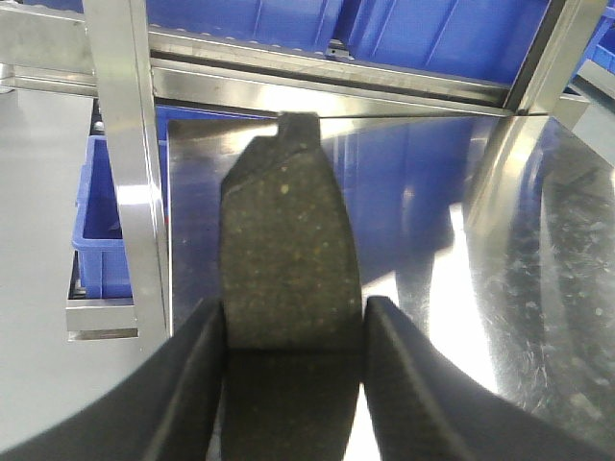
deeper of pixel x=203, y=217 and pixel x=511, y=71:
pixel x=511, y=71
pixel x=206, y=69 to pixel x=203, y=217 straight line:
0.231 m
distance from camera to pixel x=581, y=35:
0.692 m
distance camera to pixel x=470, y=260:
0.479 m
distance from pixel x=470, y=260 to pixel x=34, y=314:
1.234 m
depth at pixel x=34, y=314:
1.303 m
